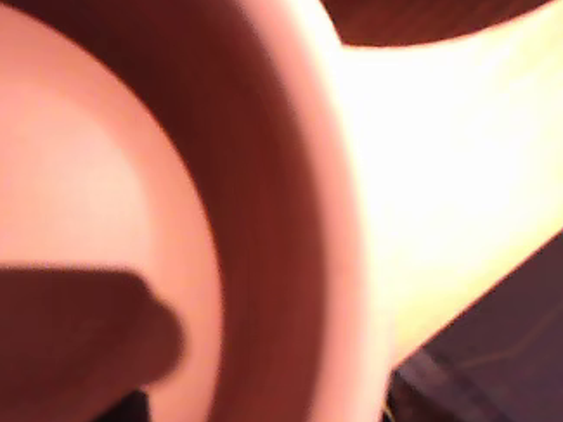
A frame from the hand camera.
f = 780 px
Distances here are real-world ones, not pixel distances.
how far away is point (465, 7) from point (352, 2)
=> Roughly 3.4 cm
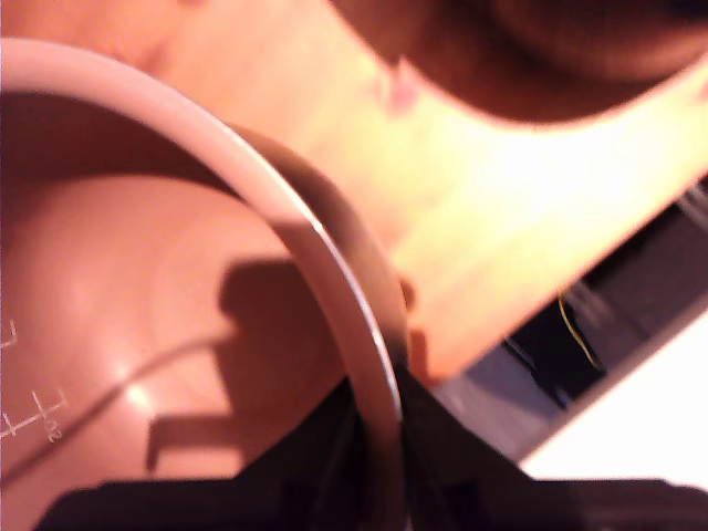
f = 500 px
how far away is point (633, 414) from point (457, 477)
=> Roughly 27.5 cm
